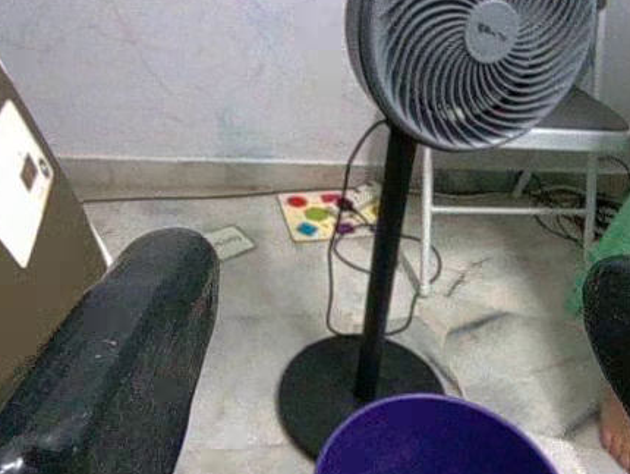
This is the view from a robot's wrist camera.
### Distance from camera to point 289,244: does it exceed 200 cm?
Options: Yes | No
No

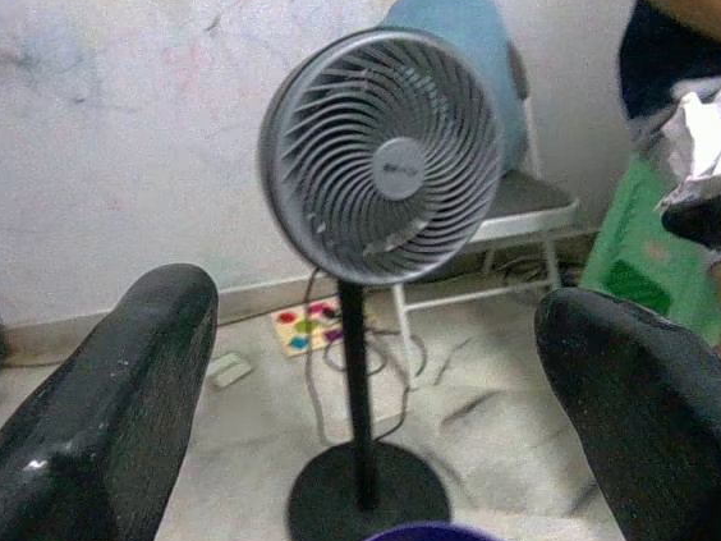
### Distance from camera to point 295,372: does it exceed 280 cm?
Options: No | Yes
No

